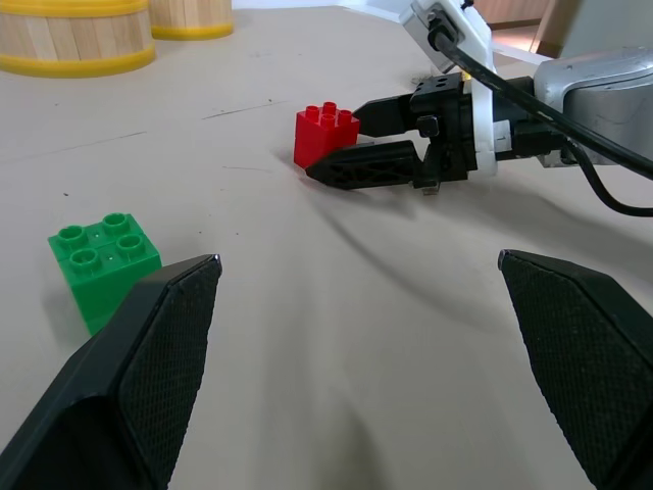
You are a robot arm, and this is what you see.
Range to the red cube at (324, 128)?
It's roughly 9.8 in from the lens.
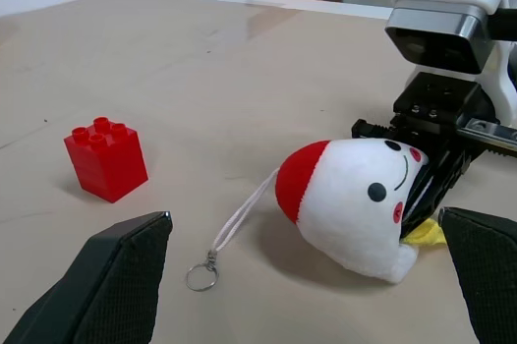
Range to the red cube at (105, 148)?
It's roughly 8.4 in from the lens.
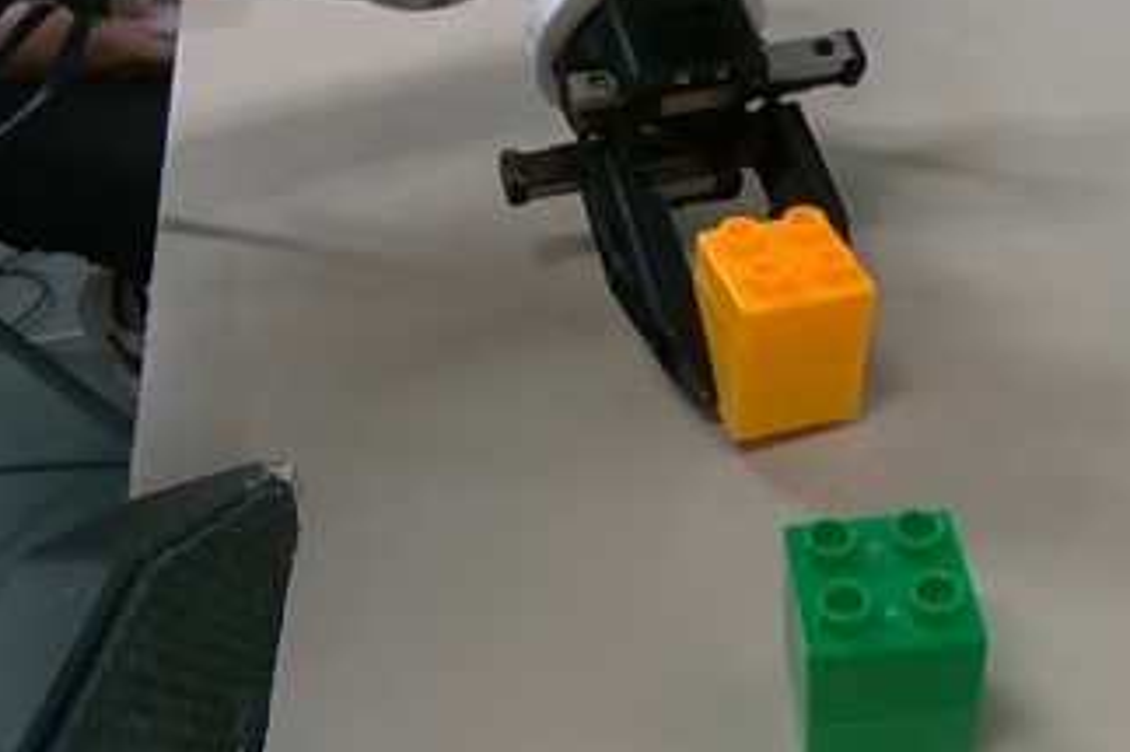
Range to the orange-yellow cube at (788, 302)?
It's roughly 11.4 in from the lens.
